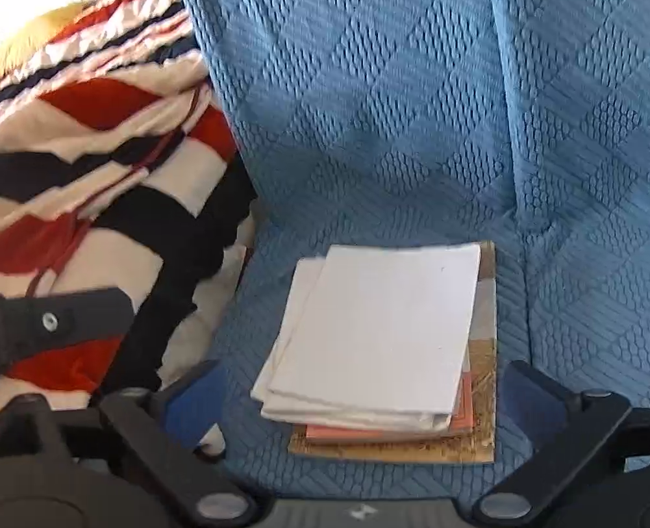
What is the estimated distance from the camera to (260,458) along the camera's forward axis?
1.391 ft

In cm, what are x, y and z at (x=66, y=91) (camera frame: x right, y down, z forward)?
(-37.5, -24.3, 58.9)

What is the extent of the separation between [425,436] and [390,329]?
10.8 cm

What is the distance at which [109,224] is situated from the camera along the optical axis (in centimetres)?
49.2

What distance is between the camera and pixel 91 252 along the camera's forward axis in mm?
470

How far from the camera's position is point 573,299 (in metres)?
0.433

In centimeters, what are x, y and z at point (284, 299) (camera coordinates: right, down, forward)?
(-4.8, 4.1, 56.1)

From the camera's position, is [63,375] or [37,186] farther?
[37,186]

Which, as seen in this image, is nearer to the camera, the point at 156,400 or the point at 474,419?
the point at 156,400

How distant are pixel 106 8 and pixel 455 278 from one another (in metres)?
1.222

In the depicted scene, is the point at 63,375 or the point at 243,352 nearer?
the point at 63,375

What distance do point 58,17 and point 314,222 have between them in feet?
4.240

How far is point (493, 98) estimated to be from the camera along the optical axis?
458mm

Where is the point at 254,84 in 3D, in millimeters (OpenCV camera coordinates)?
(-84, -205, 524)

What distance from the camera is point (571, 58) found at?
0.385m

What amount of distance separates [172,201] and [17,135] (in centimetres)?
27.2

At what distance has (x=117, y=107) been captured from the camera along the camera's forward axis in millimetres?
605

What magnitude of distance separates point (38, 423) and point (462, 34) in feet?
1.559

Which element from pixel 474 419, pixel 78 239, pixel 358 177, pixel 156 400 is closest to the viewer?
pixel 156 400

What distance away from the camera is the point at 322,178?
0.607m

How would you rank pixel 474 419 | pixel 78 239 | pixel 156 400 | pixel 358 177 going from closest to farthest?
1. pixel 156 400
2. pixel 474 419
3. pixel 78 239
4. pixel 358 177

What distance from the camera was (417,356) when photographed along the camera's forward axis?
402 millimetres

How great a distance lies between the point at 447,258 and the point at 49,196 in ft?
1.542
